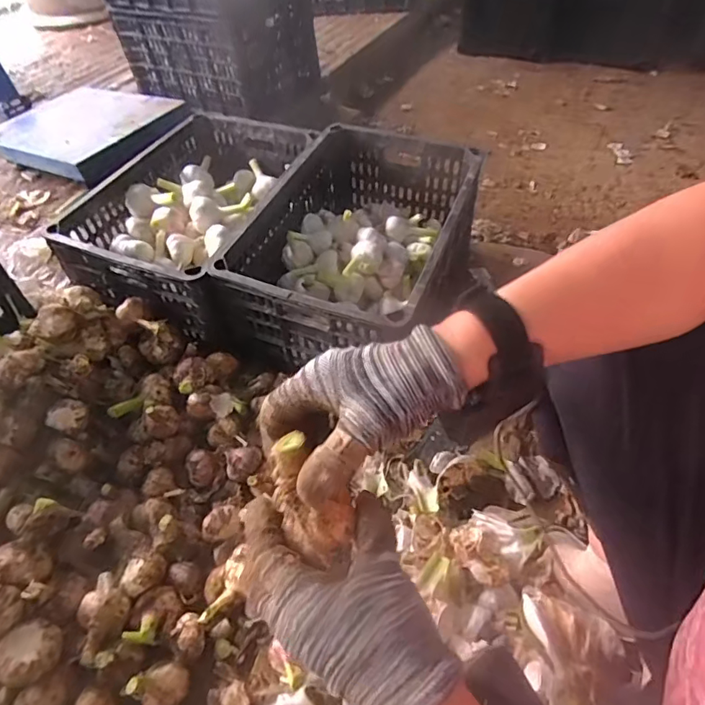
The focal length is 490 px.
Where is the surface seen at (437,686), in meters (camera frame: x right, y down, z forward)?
(0.040, 0.157, 0.230)

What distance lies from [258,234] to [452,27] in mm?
1495

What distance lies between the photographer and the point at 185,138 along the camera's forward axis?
95.2 cm

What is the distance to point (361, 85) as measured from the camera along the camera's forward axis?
143.6 centimetres

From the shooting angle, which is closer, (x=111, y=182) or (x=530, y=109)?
(x=111, y=182)

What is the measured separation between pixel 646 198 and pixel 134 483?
1.155 m

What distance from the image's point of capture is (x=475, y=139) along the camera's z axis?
4.303 ft

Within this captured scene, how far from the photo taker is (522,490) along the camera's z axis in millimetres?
668

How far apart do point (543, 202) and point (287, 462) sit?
40.47 inches

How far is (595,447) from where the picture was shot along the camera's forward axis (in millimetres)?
386

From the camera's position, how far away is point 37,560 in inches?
21.46

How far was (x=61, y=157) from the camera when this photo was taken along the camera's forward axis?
3.074 feet

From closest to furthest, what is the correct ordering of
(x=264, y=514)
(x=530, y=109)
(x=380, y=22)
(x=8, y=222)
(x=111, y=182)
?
(x=264, y=514) → (x=111, y=182) → (x=8, y=222) → (x=530, y=109) → (x=380, y=22)

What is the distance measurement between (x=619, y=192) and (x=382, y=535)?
3.611ft

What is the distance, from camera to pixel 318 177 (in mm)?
948

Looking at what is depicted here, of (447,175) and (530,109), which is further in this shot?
(530,109)

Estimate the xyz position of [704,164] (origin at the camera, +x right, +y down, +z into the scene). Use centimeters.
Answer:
(83.3, -44.6, 115.9)

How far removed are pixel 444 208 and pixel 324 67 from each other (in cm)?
73.3

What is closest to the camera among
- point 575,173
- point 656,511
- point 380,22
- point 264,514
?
point 264,514

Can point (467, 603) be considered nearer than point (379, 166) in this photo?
Yes

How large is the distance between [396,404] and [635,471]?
0.752 ft

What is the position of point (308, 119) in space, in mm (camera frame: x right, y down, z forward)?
(-112, -597, 1253)

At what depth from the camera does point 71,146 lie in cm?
96.1
